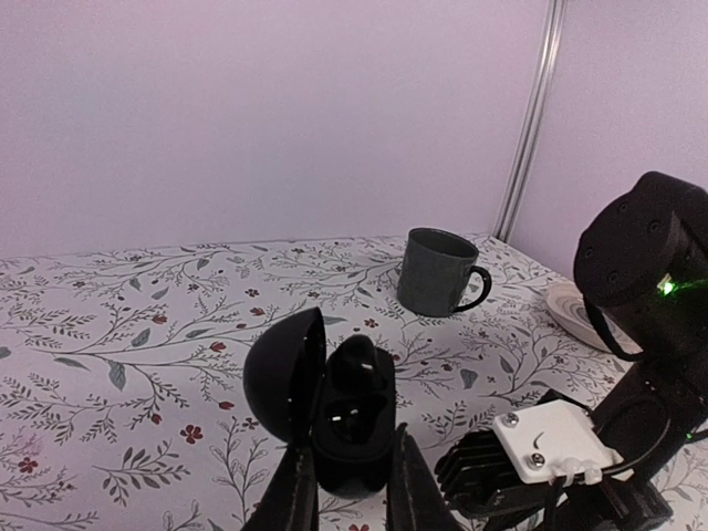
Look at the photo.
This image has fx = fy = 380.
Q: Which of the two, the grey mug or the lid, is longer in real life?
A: The grey mug
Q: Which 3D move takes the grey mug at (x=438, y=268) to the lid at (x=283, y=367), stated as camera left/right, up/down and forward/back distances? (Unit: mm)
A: Left by 116 mm / down by 17 mm / back by 336 mm
